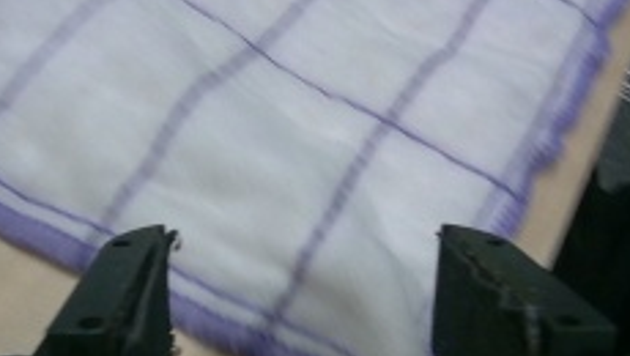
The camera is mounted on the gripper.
Query: The cloth at 225,75: how much farther than the spot at 519,319? Report lengths in cm.
Result: 9.7 cm
Query: The spot at 420,4: how much farther than the spot at 291,340? Report lengths in cm.
Result: 7.9 cm
Query: The spot at 398,42: how much farther than the spot at 242,247? Report lengths in cm.
Result: 5.5 cm
Query: The spot at 261,75: how much farther than the spot at 110,269? Report lengths in cm.
Result: 9.5 cm
Query: How far apart, point to point, are the spot at 398,42 and the cloth at 225,75? Report lengths in cm.
Result: 5.9 cm
